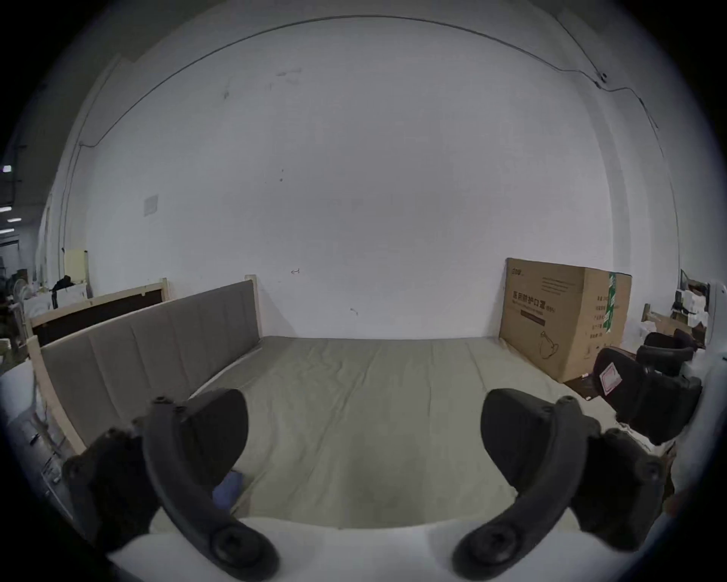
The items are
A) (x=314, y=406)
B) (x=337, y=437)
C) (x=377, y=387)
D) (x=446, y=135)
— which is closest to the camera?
(x=337, y=437)

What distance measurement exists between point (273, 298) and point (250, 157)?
896mm

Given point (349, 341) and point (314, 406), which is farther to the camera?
point (349, 341)

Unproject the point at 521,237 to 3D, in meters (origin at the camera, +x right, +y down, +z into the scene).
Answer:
(0.963, -0.333, 1.066)

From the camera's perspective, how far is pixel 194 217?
44.11 inches

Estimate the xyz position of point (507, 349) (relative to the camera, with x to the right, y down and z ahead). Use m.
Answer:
(0.786, 0.315, 0.985)

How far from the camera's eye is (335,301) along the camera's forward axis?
1.189 m

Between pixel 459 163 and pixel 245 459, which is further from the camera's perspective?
pixel 459 163

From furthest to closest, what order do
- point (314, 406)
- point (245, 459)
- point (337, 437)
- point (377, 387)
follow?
point (377, 387) > point (314, 406) > point (337, 437) > point (245, 459)

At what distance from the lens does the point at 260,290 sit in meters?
1.193

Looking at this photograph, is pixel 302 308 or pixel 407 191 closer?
pixel 407 191

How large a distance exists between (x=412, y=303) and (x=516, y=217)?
2.752 feet

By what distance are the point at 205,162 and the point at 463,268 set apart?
5.989 feet

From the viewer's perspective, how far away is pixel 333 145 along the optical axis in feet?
3.349

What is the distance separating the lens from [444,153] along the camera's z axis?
0.994 m

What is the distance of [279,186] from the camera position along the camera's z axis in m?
1.079

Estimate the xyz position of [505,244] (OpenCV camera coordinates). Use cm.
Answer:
(83.9, -28.2, 108.4)

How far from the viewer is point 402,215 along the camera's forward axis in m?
1.085

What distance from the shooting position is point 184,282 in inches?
47.28

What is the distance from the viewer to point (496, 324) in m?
1.182

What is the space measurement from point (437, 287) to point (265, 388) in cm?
97.9

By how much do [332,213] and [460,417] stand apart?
3.560 feet

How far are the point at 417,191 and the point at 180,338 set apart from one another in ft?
4.157
